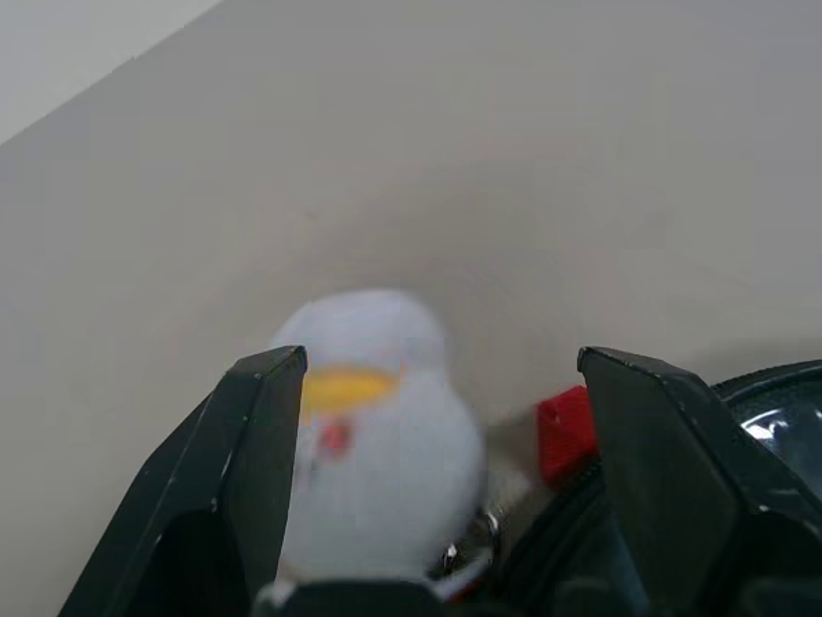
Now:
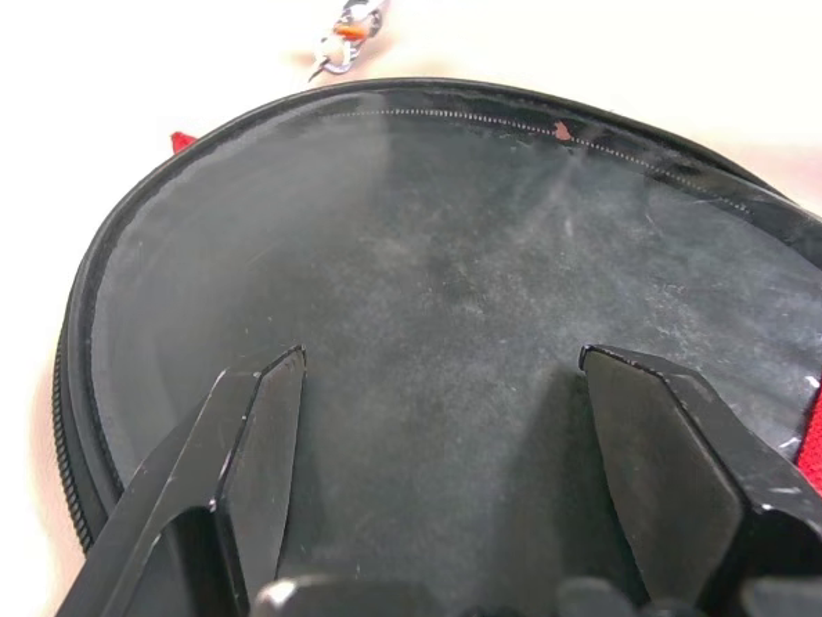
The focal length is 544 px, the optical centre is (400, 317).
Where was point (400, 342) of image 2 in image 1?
out of view
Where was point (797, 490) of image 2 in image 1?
on the gripper
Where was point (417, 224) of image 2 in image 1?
out of view
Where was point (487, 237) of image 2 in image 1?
out of view
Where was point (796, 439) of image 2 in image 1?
out of view
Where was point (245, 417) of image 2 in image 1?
moved
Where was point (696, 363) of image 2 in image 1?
out of view
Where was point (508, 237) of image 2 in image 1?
out of view
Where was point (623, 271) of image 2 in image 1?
out of view
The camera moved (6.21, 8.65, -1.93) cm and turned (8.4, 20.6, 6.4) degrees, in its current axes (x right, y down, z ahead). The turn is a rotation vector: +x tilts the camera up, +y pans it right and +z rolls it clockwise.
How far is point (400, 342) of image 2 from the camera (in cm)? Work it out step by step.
Match in image 1: out of view, so can't triangulate
Depth by eye ≈ 11.8 cm
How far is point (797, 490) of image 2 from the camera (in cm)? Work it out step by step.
Match in image 1: it moves with the camera, so can't triangulate
Depth by eye ≈ 5.9 cm
